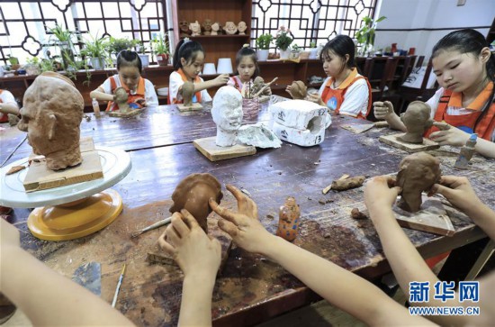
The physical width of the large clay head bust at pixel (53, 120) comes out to 15 cm.
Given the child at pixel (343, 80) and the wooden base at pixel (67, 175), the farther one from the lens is the child.
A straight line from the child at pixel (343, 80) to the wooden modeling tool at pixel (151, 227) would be 148 cm long.
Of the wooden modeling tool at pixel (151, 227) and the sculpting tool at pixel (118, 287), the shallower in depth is the sculpting tool.
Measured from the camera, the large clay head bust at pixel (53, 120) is 70 cm away.
